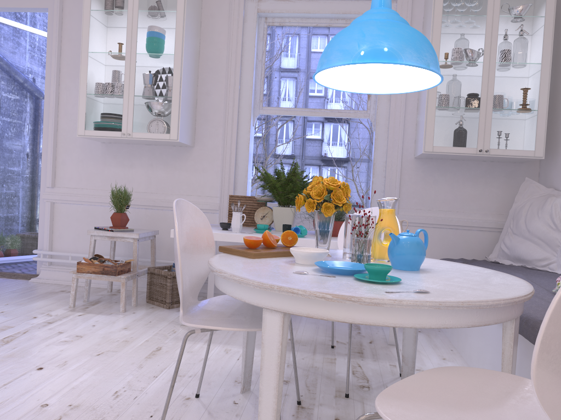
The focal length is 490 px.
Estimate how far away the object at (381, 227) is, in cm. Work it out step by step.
Endpoints: (391, 197), (383, 260)
True span ≈ 26.3 cm
Span in the image = √((391 − 383)² + (260 − 197)²) = 64 px
Depth = focal length × true span ÷ span in the image = 490 × 26.3 ÷ 64 = 201.4 cm
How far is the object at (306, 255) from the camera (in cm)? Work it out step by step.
Endpoints: (290, 251), (328, 252)
True span ≈ 14.5 cm
Span in the image = √((328 − 290)² + (252 − 251)²) = 38 px
Depth = focal length × true span ÷ span in the image = 490 × 14.5 ÷ 38 = 187.0 cm
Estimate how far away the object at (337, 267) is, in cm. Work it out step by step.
Endpoints: (315, 264), (364, 267)
True span ≈ 16.7 cm
Span in the image = √((364 − 315)² + (267 − 264)²) = 49 px
Depth = focal length × true span ÷ span in the image = 490 × 16.7 ÷ 49 = 167.0 cm
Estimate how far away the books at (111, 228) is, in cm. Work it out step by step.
Endpoints: (94, 228), (133, 230)
True span ≈ 30.2 cm
Span in the image = √((133 − 94)² + (230 − 228)²) = 39 px
Depth = focal length × true span ÷ span in the image = 490 × 30.2 ÷ 39 = 379.4 cm
